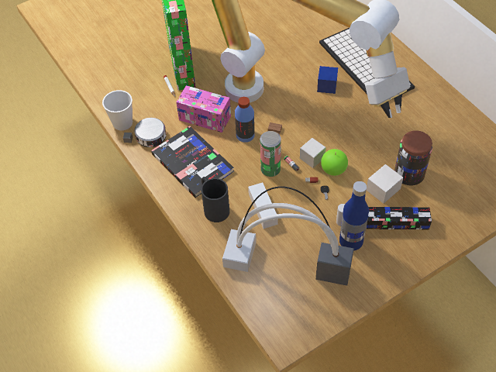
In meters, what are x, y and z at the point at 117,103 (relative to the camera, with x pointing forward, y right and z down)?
(2.087, -0.365, -0.231)

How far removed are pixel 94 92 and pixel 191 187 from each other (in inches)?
18.56

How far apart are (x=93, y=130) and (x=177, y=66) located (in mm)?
920

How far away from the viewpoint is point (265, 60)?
2238mm

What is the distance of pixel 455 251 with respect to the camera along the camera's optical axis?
1.835 metres

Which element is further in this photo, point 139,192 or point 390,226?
point 139,192

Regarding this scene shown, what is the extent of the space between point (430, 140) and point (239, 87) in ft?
1.859

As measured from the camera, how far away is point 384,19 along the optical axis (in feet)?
5.761

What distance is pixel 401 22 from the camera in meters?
2.221

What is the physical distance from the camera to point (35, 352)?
7.803ft

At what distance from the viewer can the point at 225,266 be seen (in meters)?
1.819

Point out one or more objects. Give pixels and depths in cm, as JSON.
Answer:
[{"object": "box", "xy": [399, 218], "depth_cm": 184.9}, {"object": "jar", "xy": [414, 156], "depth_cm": 185.6}]

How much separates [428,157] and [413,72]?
0.417 meters

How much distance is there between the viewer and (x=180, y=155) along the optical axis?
6.605ft

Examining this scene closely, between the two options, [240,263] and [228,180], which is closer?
[240,263]

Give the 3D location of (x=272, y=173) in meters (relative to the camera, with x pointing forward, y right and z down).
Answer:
(1.966, 0.064, -0.034)

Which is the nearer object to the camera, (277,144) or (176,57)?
(277,144)

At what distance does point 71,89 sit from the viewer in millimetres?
3044
